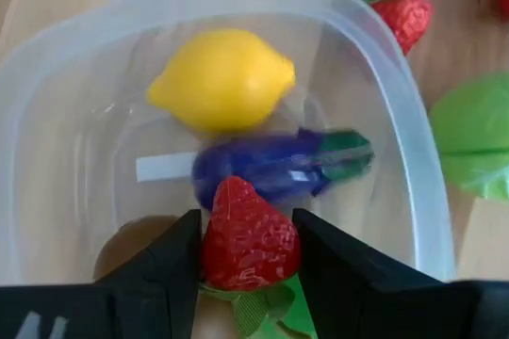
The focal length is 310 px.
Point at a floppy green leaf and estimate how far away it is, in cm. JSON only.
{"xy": [479, 137], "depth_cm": 11.1}
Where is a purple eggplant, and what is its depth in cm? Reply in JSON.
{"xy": [277, 167], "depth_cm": 11.4}
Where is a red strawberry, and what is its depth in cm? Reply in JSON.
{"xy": [248, 231], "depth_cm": 8.4}
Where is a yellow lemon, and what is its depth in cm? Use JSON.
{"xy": [222, 77], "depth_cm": 11.6}
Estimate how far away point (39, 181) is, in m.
0.167
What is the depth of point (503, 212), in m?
0.137
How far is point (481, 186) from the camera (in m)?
0.115
